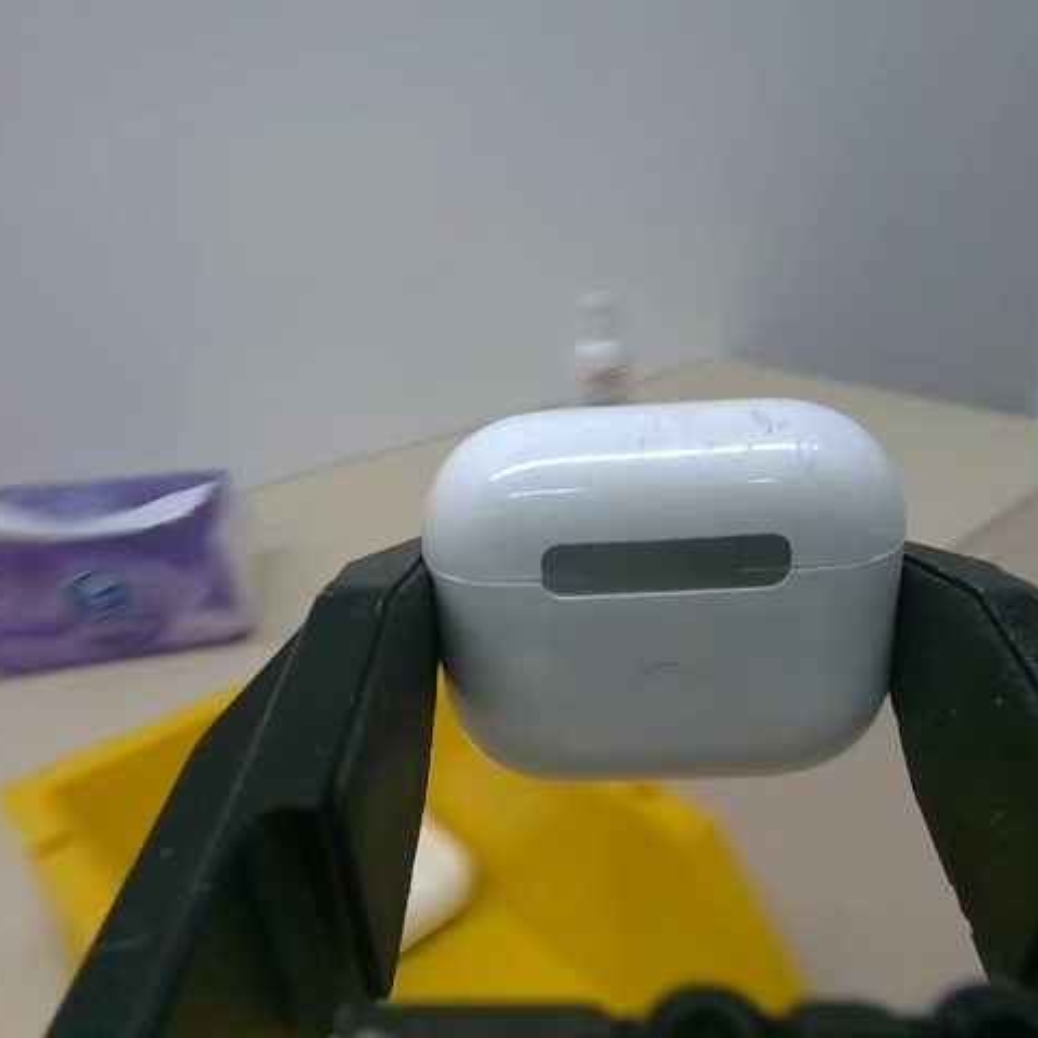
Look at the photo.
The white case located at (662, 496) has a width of 0.047 m.
